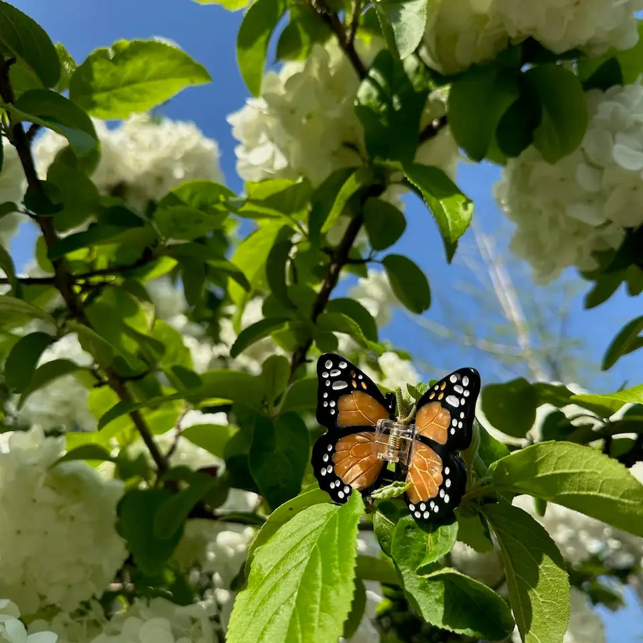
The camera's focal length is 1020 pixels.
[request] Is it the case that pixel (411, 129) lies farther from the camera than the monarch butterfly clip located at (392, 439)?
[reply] yes
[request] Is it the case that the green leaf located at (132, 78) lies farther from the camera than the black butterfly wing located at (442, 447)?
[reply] yes
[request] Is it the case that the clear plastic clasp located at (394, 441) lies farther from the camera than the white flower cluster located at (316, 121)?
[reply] no
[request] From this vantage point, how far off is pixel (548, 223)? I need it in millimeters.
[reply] 510 millimeters
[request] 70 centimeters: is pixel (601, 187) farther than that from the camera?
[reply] no
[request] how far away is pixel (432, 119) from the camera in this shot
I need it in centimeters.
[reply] 50.9 centimeters
